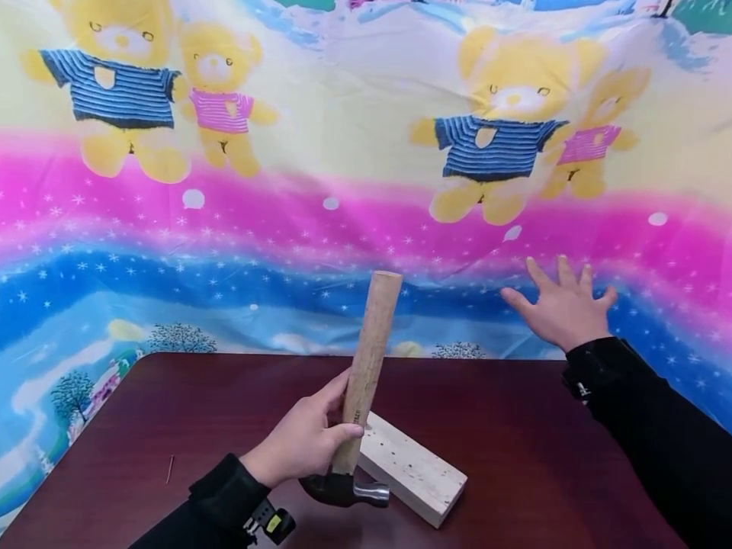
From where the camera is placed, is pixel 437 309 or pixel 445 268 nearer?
pixel 445 268

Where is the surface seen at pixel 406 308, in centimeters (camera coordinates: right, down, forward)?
(8.8, 8.5, 81.0)

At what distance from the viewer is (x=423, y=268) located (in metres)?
0.73

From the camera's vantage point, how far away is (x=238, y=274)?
716mm

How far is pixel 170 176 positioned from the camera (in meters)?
0.61

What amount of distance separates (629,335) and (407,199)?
548mm

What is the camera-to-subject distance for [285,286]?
0.71 m

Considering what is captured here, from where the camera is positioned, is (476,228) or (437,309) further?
(437,309)

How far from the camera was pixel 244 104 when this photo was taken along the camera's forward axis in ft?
1.71

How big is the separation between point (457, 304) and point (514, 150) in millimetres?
375

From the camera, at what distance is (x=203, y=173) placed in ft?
2.07

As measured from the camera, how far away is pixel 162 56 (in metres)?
0.53

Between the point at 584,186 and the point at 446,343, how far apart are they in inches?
17.49

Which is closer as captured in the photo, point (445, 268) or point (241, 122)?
point (241, 122)

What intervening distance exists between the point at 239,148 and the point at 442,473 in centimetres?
62.6

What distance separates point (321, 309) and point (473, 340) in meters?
0.37

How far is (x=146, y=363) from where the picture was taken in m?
0.80

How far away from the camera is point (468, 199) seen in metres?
0.63

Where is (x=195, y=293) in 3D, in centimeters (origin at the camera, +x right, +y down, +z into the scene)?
(-34.1, 4.3, 69.7)

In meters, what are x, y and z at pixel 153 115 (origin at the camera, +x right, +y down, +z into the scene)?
(-0.348, -0.290, 0.568)

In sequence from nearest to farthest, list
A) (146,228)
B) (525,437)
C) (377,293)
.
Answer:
(377,293), (146,228), (525,437)

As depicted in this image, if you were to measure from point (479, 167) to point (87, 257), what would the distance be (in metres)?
0.72

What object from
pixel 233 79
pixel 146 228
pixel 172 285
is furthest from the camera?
pixel 172 285
